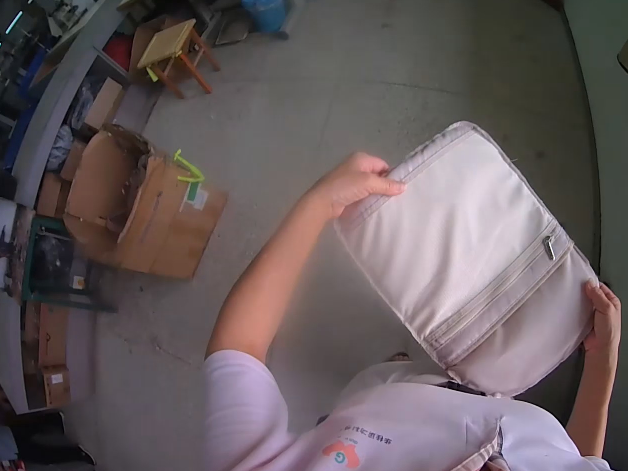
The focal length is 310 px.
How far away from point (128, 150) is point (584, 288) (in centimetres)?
187.2

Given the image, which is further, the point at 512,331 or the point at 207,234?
the point at 207,234

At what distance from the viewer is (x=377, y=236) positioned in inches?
14.47

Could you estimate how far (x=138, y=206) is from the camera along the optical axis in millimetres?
1035

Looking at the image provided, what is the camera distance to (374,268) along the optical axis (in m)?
0.377

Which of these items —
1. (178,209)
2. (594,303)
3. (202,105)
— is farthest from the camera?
(202,105)

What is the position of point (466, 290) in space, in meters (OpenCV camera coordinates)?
(0.201, 0.073, 0.368)

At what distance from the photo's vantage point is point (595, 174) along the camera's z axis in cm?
101.9

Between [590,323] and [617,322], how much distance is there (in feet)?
0.148

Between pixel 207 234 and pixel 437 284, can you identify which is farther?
pixel 207 234

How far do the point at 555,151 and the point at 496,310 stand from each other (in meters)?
1.346

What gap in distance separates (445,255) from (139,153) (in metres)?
1.605

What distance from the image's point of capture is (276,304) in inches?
12.92

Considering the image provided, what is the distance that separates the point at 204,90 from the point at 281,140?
2.598 ft

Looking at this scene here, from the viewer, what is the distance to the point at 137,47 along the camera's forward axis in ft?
6.022

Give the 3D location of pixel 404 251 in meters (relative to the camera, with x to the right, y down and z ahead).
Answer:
(0.111, 0.020, 0.365)

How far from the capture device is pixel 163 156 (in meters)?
1.089

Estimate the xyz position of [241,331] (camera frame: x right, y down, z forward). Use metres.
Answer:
(-0.080, 0.100, 0.312)

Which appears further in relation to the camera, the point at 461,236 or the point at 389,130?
the point at 389,130

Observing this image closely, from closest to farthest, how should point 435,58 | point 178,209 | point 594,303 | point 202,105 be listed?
point 594,303 → point 178,209 → point 435,58 → point 202,105

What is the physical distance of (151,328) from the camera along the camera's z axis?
162.9cm

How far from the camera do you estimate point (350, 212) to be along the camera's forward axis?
37.3 centimetres

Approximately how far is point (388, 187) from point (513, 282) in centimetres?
22.2
